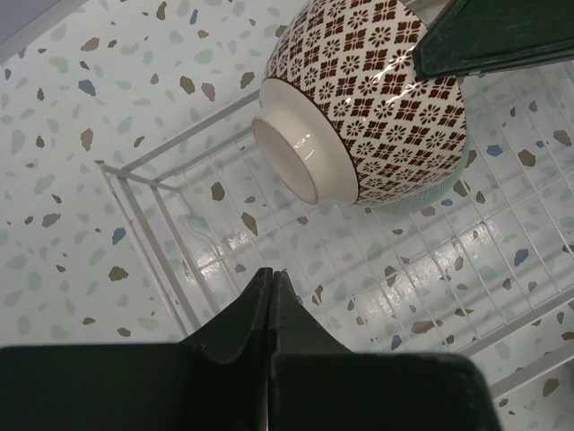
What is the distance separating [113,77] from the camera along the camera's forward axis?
1.161 feet

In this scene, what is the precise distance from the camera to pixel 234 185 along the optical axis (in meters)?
0.348

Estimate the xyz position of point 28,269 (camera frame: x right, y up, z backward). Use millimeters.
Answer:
(-269, -52, -352)

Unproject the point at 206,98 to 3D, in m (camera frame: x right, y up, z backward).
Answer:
(-0.087, 0.121, -0.351)

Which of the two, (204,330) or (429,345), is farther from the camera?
(429,345)

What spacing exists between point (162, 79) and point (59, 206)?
6.56 inches

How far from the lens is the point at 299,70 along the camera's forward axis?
0.147 metres

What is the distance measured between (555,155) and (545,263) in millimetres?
107

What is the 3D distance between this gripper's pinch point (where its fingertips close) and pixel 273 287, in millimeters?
29

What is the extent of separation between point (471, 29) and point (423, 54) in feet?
0.061

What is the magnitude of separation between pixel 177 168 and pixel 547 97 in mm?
374

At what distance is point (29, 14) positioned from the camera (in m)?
0.360

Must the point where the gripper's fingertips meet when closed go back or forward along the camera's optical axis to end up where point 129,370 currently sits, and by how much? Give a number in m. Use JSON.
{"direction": "back", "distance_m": 0.116}

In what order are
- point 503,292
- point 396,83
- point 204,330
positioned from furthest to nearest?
1. point 503,292
2. point 396,83
3. point 204,330

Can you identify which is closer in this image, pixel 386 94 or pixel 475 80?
pixel 386 94

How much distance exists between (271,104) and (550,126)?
322mm

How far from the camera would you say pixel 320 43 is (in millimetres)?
143

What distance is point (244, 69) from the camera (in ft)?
1.150

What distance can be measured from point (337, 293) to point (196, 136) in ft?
0.688

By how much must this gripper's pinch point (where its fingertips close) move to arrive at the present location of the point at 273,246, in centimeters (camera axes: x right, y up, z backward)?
(-1.1, -0.3, -19.8)

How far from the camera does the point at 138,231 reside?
0.349 m

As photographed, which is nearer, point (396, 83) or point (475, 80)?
point (396, 83)

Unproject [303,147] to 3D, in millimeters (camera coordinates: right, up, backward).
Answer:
(5, 31, -152)

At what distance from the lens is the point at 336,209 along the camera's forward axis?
1.133 ft

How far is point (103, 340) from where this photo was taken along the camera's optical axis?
348 millimetres

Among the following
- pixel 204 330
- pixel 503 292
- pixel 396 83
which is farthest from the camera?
pixel 503 292

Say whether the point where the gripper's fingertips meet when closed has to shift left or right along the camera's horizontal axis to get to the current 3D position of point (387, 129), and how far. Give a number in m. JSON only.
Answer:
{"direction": "right", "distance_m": 0.046}
